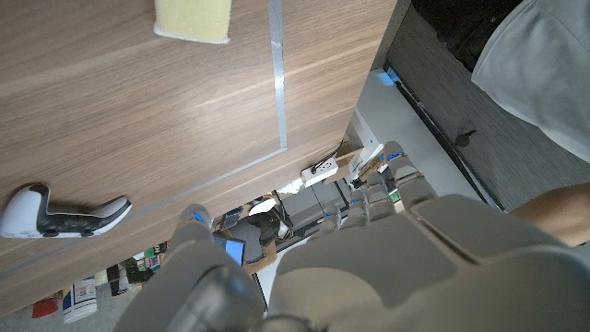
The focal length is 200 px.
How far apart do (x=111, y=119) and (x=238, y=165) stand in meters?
0.281

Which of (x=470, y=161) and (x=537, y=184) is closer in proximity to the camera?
(x=537, y=184)

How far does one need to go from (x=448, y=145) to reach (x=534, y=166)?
20.37 inches

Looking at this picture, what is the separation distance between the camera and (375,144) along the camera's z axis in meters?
1.780

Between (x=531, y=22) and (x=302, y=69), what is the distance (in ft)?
2.102

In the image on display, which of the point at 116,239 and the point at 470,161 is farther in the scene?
the point at 470,161

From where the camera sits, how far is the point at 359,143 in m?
1.945

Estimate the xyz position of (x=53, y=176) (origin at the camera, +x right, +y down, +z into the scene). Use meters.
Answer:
(-0.382, 0.001, 0.322)

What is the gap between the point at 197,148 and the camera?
422mm

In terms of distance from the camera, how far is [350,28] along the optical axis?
0.345m

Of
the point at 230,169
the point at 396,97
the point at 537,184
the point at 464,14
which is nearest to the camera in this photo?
the point at 230,169

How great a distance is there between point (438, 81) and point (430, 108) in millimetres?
207

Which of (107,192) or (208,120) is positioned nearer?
(208,120)

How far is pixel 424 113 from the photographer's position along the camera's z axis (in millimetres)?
1744

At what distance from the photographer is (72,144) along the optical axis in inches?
11.53

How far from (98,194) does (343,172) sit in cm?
193.9

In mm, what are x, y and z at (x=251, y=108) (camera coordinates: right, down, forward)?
(-86, -120, 395)

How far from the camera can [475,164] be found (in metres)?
1.521

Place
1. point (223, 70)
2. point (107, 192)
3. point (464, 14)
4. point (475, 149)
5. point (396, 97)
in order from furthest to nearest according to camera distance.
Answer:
point (396, 97) > point (475, 149) > point (464, 14) > point (107, 192) > point (223, 70)

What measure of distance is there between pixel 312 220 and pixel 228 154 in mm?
1980

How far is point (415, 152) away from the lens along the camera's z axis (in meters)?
1.706

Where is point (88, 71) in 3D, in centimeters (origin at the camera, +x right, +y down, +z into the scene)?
(-23.5, -10.9, 23.1)

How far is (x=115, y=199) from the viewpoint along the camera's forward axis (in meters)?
0.434
